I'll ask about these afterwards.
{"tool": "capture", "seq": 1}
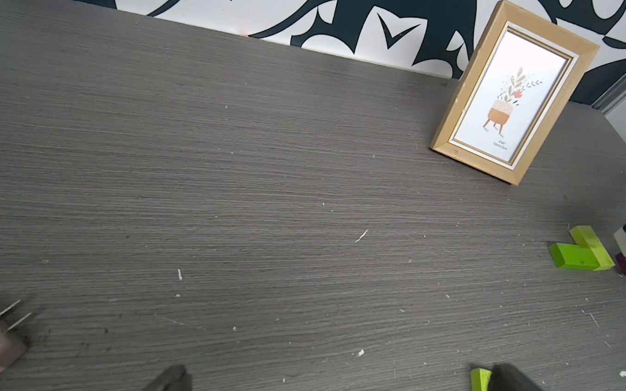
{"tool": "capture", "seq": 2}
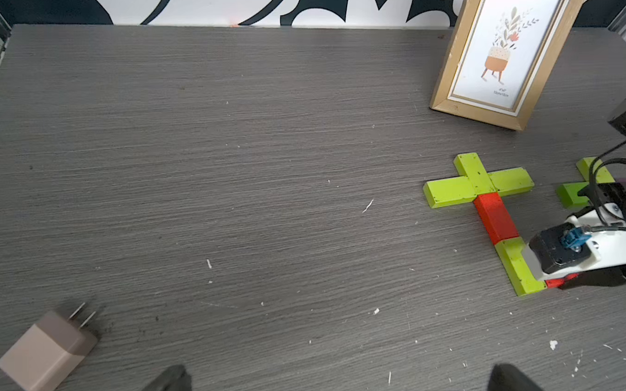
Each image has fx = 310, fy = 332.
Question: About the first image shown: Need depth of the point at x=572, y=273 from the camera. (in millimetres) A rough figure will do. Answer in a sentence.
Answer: From where the picture was taken, the point at x=572, y=273 is about 383 millimetres away.

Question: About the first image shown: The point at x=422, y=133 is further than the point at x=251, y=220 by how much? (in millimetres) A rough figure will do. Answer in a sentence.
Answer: Depth-wise, the point at x=422, y=133 exceeds the point at x=251, y=220 by 149 millimetres.

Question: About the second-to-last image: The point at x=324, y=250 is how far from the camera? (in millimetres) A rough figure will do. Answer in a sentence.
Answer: The range from the camera to the point at x=324, y=250 is 325 millimetres.

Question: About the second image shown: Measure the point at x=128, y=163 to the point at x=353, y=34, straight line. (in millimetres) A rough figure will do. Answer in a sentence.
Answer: Going straight from the point at x=128, y=163 to the point at x=353, y=34 covers 402 millimetres.

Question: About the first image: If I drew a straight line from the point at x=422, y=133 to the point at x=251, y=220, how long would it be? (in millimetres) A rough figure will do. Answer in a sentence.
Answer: The estimated distance from the point at x=251, y=220 to the point at x=422, y=133 is 300 millimetres.

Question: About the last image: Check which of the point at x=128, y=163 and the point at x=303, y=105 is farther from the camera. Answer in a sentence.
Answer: When the point at x=128, y=163 and the point at x=303, y=105 are compared by camera distance, the farther is the point at x=303, y=105.

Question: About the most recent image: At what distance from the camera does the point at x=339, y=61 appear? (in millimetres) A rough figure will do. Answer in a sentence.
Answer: The distance between the camera and the point at x=339, y=61 comes out to 508 millimetres.

